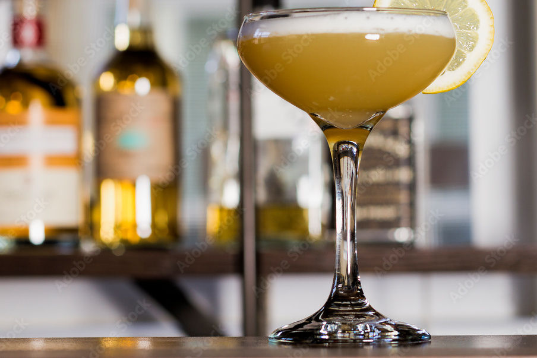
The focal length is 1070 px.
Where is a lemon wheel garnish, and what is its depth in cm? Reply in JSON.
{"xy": [457, 10], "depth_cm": 55.9}
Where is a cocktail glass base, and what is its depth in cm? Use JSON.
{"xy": [348, 328], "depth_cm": 45.9}
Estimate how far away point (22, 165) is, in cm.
81.8
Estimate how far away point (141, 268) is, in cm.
78.6
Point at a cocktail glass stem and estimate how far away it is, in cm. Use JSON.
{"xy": [346, 279], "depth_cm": 48.3}
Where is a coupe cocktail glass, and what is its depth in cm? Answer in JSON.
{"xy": [347, 112], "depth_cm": 51.9}
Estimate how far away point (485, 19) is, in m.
0.55
